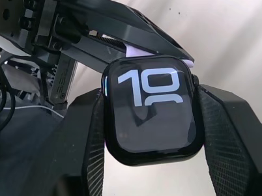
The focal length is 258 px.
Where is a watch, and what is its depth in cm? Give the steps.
Location: (152, 110)
Endpoints: (149, 56), (156, 163)
Size in pixels = sqrt((156 - 149)^2 + (163 - 56)^2) = 107 px
Real size: about 4.0 cm
Depth = focal length * real size / size in pixels = 258 * 4.0 / 107 = 9.6 cm
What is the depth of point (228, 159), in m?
0.068
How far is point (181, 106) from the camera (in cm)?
9.2
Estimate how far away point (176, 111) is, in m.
0.091
